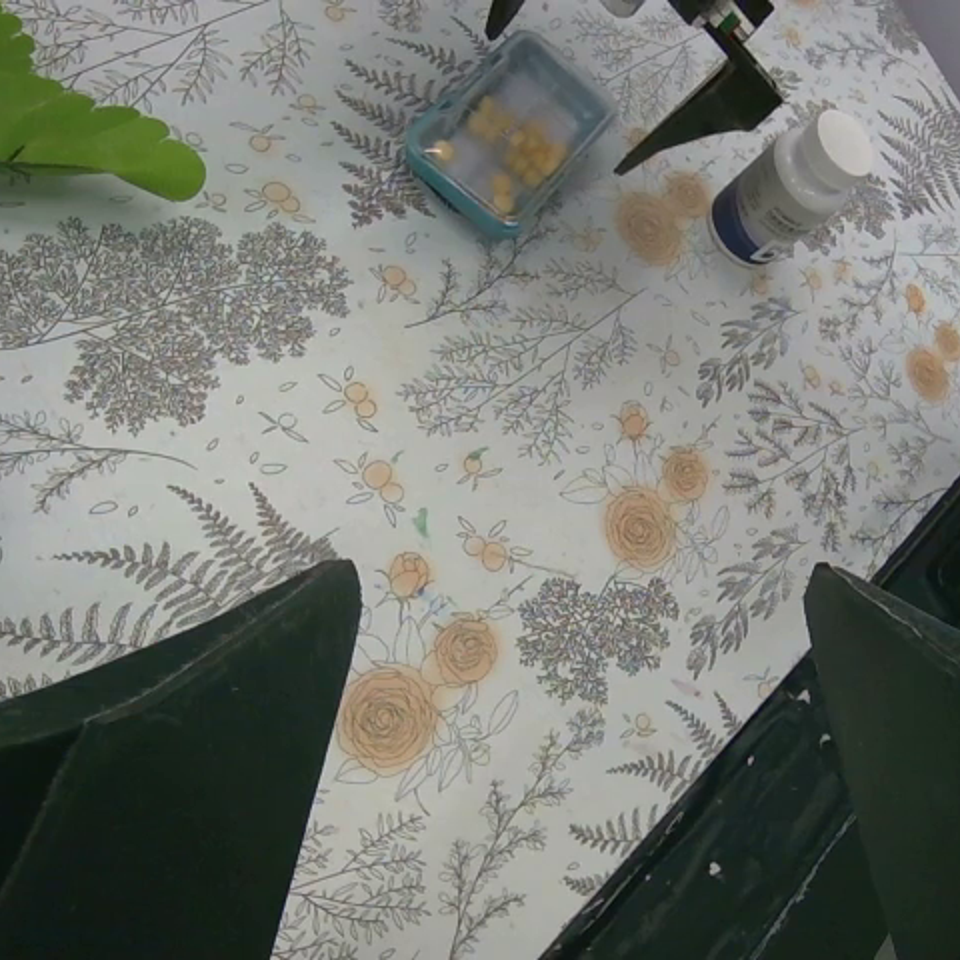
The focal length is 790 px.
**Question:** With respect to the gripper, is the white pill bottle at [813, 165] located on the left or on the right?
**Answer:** right

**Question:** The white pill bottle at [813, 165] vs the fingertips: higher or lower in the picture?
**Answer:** higher

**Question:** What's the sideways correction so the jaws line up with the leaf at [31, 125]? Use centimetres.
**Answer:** left by 19.2

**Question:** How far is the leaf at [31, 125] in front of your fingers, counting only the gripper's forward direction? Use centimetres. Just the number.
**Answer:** 18.3

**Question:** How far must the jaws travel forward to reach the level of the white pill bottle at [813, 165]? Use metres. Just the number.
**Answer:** 0.295

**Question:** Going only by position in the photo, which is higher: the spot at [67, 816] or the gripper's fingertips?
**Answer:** the gripper's fingertips

